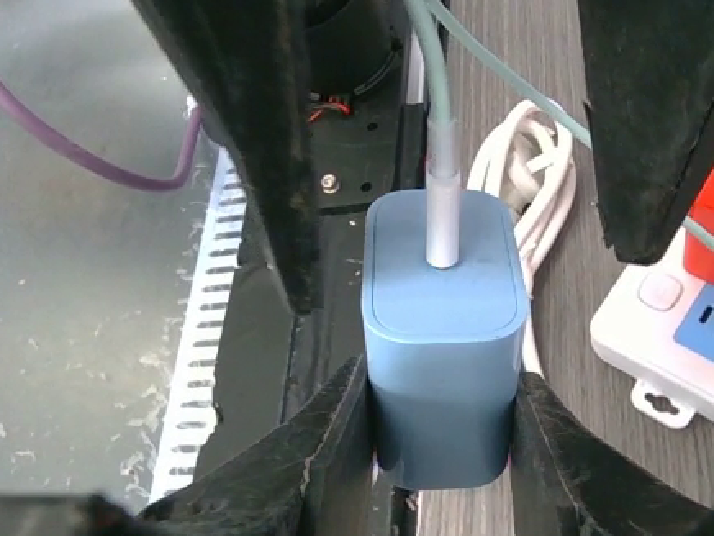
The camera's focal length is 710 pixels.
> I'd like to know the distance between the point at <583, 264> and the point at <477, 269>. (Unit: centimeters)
22.8
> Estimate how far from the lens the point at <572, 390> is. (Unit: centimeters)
30.6
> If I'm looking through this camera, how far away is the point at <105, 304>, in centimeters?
43.0
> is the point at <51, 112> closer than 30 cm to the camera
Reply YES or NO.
NO
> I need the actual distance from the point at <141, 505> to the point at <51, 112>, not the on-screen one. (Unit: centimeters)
30.2
